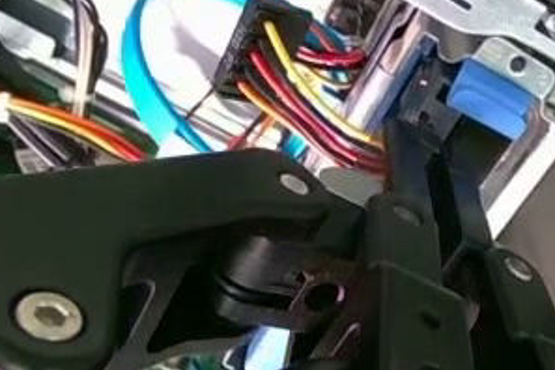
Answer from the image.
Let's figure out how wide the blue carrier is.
Approx. 1.1 cm.

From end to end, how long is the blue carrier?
Approx. 1.7 cm.

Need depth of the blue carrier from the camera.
Approx. 15.3 cm.

